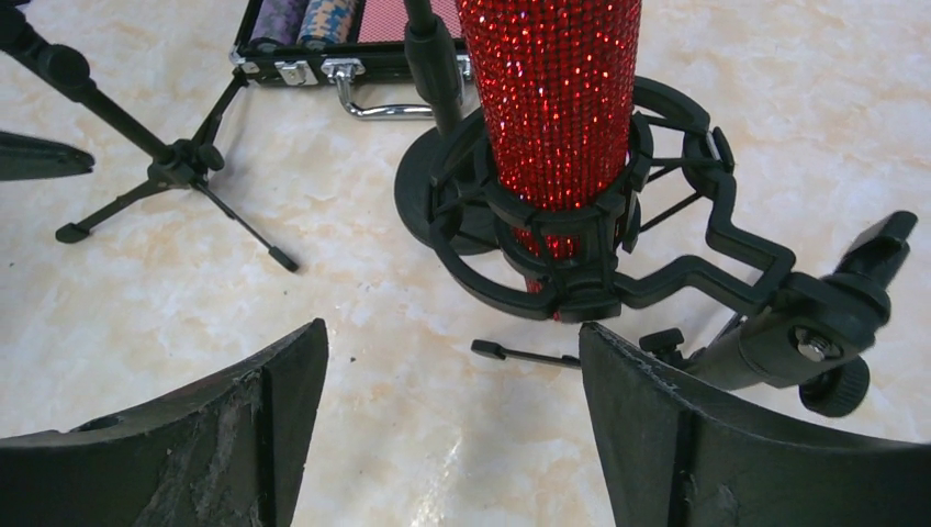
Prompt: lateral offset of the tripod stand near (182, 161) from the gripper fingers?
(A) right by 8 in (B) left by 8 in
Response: (B)

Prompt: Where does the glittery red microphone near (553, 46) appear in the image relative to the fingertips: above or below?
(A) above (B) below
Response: (A)

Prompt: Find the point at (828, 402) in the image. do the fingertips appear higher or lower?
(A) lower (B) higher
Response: (B)

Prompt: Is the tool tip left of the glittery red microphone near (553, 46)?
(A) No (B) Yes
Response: (B)

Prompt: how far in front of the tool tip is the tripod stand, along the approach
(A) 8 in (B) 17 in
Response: (A)

